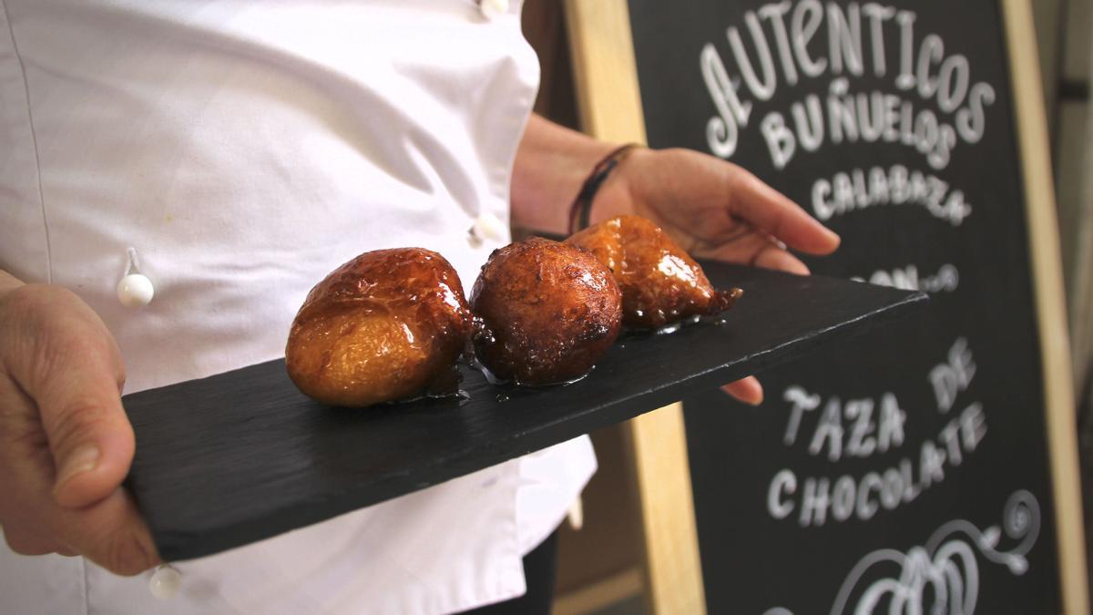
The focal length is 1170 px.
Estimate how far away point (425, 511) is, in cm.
51.6
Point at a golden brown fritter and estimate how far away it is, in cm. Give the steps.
Position in the image: (379, 328)
Opposite edges: (290, 376), (463, 287)
Size in the image = √((463 - 290)² + (376 - 287)²) = 195 px
Physical size ≈ 7.0 cm
Depth = focal length · physical size / size in the image = 1170 · 7.0 / 195 = 42.0 cm
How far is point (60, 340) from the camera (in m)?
0.379
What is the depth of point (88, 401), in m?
0.363
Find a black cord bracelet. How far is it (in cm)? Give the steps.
Position in the image: (594, 186)
Opposite edges: (569, 232), (627, 143)
Size in the image = √((627 - 569)² + (232 - 143)²) = 106 px
Physical size ≈ 5.5 cm
Depth = focal length · physical size / size in the image = 1170 · 5.5 / 106 = 60.7 cm
